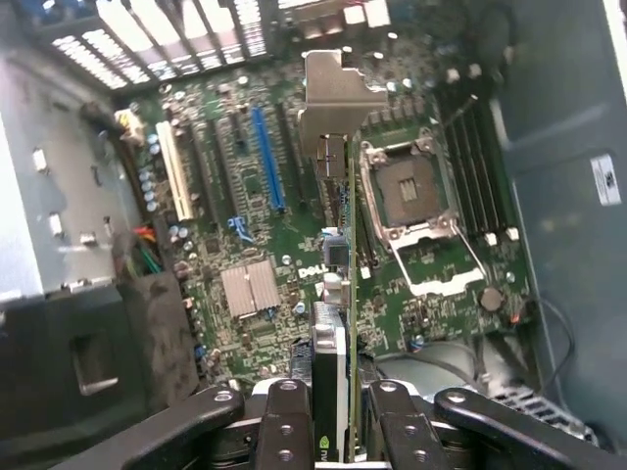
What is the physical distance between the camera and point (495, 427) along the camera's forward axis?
87 millimetres

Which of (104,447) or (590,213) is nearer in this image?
(104,447)

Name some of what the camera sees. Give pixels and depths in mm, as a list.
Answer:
- CPU socket (408,185): 347 mm

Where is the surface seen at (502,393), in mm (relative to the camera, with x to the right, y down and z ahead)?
(178, 145, 360)

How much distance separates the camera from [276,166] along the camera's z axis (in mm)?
344

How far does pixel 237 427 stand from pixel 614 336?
283mm

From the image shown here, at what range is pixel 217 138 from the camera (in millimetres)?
334

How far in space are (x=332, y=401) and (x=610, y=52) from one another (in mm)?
246

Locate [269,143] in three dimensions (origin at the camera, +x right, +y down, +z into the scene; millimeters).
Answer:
(-38, -86, 344)

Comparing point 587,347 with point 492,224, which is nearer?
point 587,347

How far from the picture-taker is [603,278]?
0.261m

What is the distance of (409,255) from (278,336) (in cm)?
13.9

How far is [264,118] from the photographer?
1.129 ft

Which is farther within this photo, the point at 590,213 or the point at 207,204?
the point at 207,204

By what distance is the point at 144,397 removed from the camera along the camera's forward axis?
0.750 ft

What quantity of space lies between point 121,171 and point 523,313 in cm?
37.9

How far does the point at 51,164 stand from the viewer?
0.764 feet

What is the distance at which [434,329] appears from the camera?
1.147 ft
